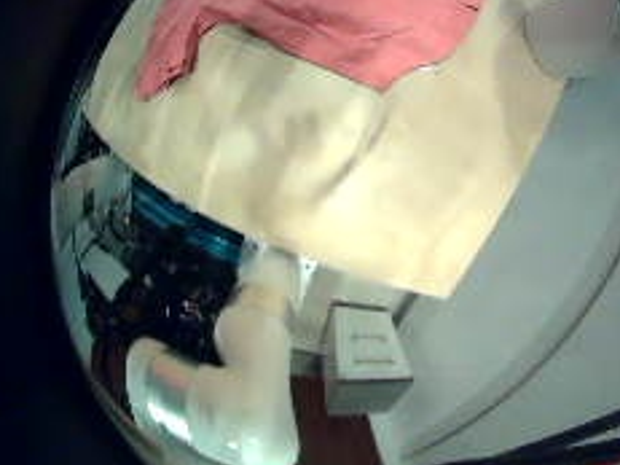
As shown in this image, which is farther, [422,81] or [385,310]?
[385,310]

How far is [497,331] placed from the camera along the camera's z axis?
487mm

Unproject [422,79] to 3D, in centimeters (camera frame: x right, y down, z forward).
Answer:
(13.3, -21.9, 20.4)

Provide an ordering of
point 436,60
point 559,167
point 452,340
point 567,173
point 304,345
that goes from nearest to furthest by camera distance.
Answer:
point 436,60, point 567,173, point 559,167, point 452,340, point 304,345

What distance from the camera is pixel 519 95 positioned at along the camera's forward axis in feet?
0.535

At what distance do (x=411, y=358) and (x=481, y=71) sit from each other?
4.158ft

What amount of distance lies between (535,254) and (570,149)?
1.553ft

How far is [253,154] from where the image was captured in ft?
0.950

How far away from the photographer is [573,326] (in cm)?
21.1

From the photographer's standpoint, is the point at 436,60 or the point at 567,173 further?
the point at 567,173

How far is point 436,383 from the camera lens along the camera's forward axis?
71.3 centimetres

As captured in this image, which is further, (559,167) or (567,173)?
(559,167)

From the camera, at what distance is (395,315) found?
119.0 centimetres

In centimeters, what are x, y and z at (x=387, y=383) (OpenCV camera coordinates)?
(28.5, 73.2, 80.6)

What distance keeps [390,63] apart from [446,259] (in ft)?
1.142

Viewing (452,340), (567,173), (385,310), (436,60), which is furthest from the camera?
(385,310)

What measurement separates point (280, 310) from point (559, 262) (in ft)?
2.645

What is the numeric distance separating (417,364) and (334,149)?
1.138m

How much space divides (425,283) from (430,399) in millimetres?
873

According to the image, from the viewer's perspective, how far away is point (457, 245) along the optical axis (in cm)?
29.9

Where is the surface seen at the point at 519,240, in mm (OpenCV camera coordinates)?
(766, 53, 477)

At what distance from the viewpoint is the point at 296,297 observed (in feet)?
0.998

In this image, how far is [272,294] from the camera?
0.271 meters
